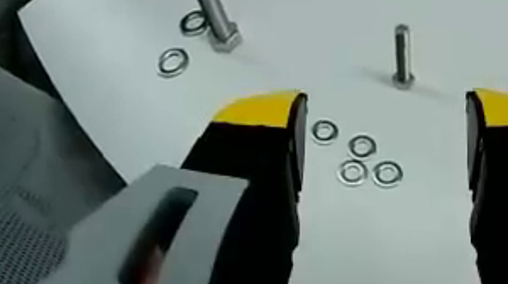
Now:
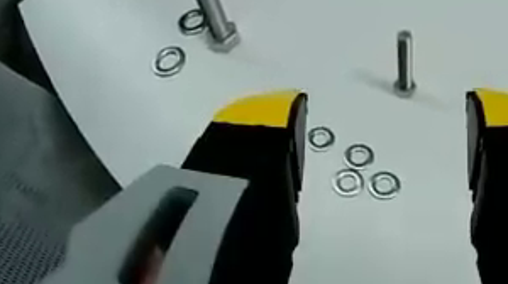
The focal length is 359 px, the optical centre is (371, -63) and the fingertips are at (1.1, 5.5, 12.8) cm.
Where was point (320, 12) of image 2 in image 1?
[318, 10]
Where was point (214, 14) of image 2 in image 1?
[215, 15]
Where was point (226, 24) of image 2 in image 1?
[227, 24]
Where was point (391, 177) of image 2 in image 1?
[394, 166]
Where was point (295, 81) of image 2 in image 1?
[295, 81]
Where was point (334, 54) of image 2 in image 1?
[333, 51]
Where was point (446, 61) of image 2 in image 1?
[442, 54]
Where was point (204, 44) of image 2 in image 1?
[206, 45]
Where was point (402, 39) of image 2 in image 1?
[399, 33]
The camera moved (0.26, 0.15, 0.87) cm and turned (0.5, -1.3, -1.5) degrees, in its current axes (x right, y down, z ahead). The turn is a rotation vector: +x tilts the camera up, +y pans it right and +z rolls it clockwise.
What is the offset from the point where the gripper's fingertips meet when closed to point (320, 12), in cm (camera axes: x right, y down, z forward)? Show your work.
In image 1: (318, 10)
Lens distortion: small
Without the rotation = (318, 10) rotated by (-0.5, 1.3, 1.5) degrees = (324, 12)
Disparity in x = 324 − 320 = 4 px, too small to triangulate
Depth ≈ 33.4 cm
Right of the camera ≈ -4.8 cm
Down from the camera ≈ 7.2 cm
Offset = (right, down, depth) − fingertips = (-4.8, 7.2, 33.4) − (1.1, 5.5, 12.8) = (-5.9, 1.7, 20.6) cm
Is that point where the fingertips would close? no
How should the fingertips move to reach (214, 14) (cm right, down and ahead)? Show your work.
In image 1: (215, 15)
Lens distortion: too large to triangulate
Depth ≈ 27.9 cm
Right of the camera ≈ -13.4 cm
Down from the camera ≈ 6.6 cm
Offset = (right, down, depth) − fingertips = (-13.4, 6.6, 27.9) − (1.1, 5.5, 12.8) = (-14.5, 1.1, 15.1) cm
Is that point where the fingertips would close? no
